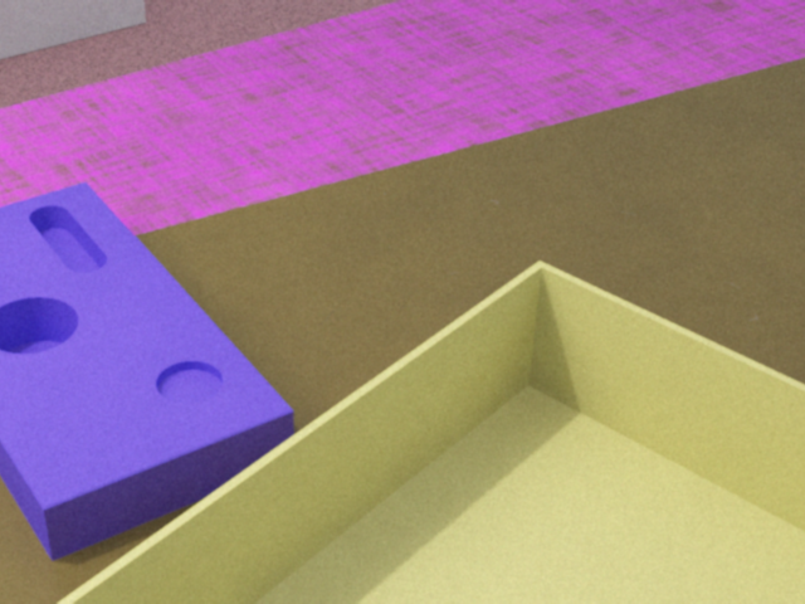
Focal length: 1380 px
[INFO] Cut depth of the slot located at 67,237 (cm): 1.0
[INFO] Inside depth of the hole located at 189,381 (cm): 0.4
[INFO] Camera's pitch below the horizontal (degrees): 36
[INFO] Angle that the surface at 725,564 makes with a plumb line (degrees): 90
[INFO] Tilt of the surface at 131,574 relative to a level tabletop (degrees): 90
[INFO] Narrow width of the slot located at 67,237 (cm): 1.4
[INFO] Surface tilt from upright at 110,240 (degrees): 90
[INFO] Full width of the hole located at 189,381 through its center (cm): 2.0
